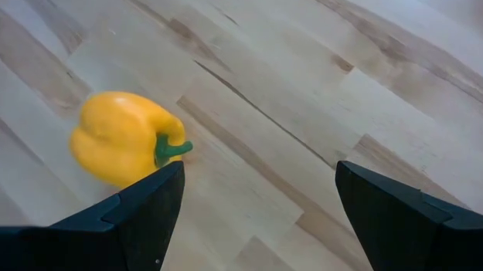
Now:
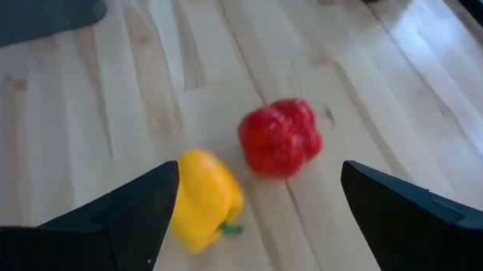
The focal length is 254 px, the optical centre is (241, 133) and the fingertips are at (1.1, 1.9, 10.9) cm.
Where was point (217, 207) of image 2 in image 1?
[135, 132]
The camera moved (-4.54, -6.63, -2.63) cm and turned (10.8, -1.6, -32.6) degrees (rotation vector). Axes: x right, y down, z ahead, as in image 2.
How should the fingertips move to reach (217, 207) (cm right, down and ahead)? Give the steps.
Match in image 1: (135, 132)
Lens distortion: small
Corrected for the turn = (135, 132) rotated by (-10.8, 1.6, 32.6) degrees = (147, 123)
Shift in y = 123 - 207 = -84 px
Pixels from centre = 123 - 133 = -10 px
Depth = (focal length · move down - pixels from centre · move ahead) / shift = (254 · (-6.63) - (-10) · (-2.63)) / (-84) = (-1684.02 - 26.3) / (-84) = -1710.32 / (-84) = 20.4 cm
Right of the camera = (x - centre x) · depth / focal length = (217 - 241) · 20.4 / 254 = -1.9 cm
Down from the camera = (y - centre y) · depth / focal length = (207 - 133) · 20.4 / 254 = 5.9 cm
Offset = (right, down, depth) - fingertips = (-1.9, 5.9, 20.4) - (1.1, 1.9, 10.9) = (-3.0, 4.0, 9.5) cm
Between the fingers? no
